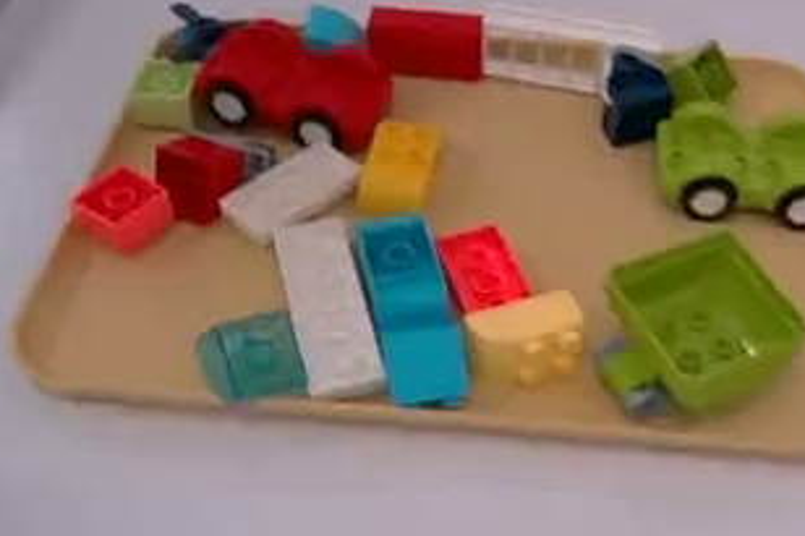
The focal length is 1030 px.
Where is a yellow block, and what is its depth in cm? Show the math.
Position in the image: (526, 341)
Edge pixels: (473, 357), (581, 328)
Size in pixels = √((581 − 473)² + (357 − 328)²) = 112 px
Real size ≈ 4.6 cm
Distance from the camera = focal length × real size ÷ size in pixels = 1030 × 4.6 ÷ 112 = 42.3 cm
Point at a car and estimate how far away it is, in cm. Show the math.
Position in the image: (265, 77)
Edge pixels: (203, 63), (387, 102)
Size in pixels = √((387 − 203)² + (102 − 63)²) = 188 px
Real size ≈ 9.6 cm
Distance from the camera = focal length × real size ÷ size in pixels = 1030 × 9.6 ÷ 188 = 52.6 cm
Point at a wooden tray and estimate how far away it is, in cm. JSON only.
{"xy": [113, 325], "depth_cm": 45.2}
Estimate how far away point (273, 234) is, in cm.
47.7
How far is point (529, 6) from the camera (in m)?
0.647
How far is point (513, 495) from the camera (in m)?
0.407
